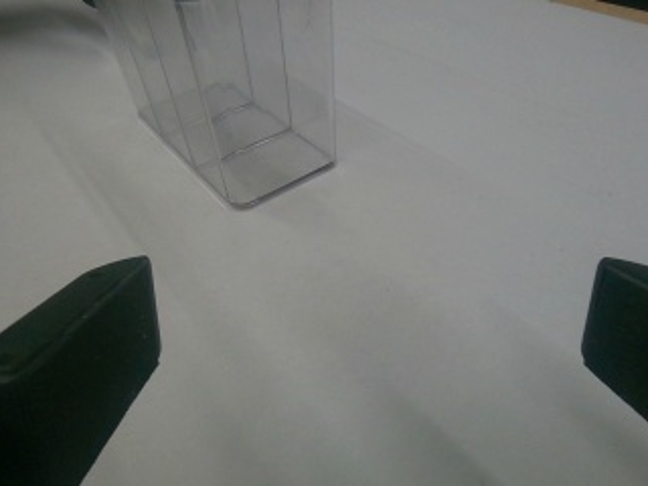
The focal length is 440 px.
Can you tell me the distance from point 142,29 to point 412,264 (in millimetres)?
146

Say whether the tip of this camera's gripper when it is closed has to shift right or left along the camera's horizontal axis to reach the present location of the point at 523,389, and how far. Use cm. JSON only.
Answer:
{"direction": "right", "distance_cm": 5.2}

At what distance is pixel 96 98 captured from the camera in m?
0.287

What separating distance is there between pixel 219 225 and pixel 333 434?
102 mm

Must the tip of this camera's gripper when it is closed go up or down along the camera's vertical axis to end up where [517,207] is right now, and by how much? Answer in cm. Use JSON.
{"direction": "up", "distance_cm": 2.2}

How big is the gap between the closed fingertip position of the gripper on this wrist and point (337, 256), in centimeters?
6.4

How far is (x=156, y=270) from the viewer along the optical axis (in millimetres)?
174

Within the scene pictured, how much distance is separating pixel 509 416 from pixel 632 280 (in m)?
0.067

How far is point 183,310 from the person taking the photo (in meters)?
0.159

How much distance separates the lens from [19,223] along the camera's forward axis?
7.78 inches

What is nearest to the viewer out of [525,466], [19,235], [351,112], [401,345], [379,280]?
[525,466]

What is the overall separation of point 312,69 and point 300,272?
0.280ft

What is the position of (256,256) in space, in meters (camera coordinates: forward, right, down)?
(0.178, -0.027, 0.005)

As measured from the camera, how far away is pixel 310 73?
0.185m

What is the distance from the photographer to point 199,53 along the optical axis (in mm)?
154

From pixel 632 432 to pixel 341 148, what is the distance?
168 millimetres

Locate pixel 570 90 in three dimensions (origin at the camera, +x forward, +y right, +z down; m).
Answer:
(0.270, 0.151, -0.094)

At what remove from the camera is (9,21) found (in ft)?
1.326

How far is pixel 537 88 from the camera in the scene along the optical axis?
273 millimetres

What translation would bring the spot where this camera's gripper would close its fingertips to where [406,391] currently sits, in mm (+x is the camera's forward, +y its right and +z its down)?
(21, 17, 39)

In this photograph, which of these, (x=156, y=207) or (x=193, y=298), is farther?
(x=156, y=207)

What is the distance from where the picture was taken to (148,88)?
8.48 inches

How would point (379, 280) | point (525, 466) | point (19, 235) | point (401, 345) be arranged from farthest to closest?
point (19, 235) → point (379, 280) → point (401, 345) → point (525, 466)

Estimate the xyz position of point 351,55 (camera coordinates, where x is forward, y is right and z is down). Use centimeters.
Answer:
(31.9, 2.0, -13.6)

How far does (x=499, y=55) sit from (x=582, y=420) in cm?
26.6

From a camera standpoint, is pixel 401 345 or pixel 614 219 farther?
pixel 614 219

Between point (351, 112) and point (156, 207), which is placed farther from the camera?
point (351, 112)
